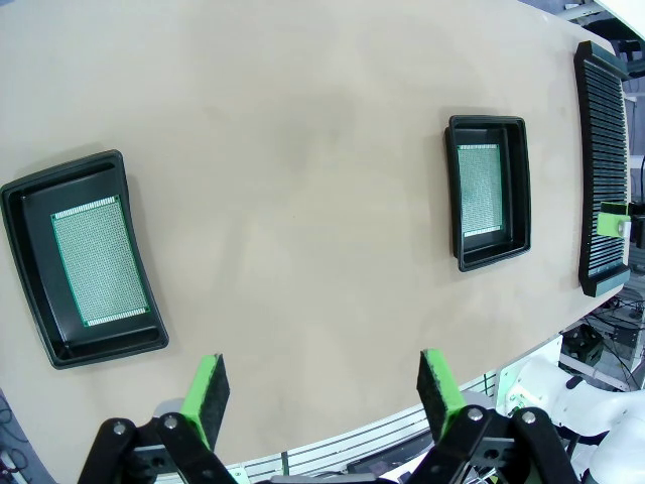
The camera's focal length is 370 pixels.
Could you estimate how much farther point [314, 301] is from the camera than point [120, 312]?

7.3 centimeters

Could you estimate how much farther point [460, 267] is from the camera than point [98, 311]?

11.0 centimeters

between point [220, 342] and point [600, 183] which is further from camera

point [600, 183]

How far off is point [279, 408] from whoever took this picture?

40.9 centimeters

Could you tell me how far apart point [460, 267] and point [98, 311] really are?

41.6 centimeters

